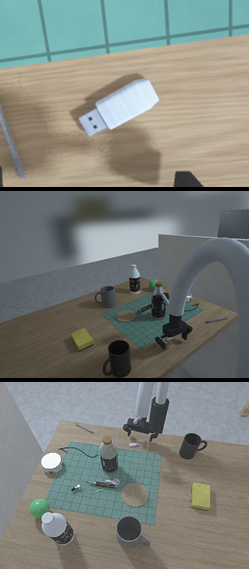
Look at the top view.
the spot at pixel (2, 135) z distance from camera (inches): 6.3
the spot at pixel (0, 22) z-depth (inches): 5.8
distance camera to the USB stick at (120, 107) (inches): 6.0
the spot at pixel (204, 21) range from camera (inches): 6.2
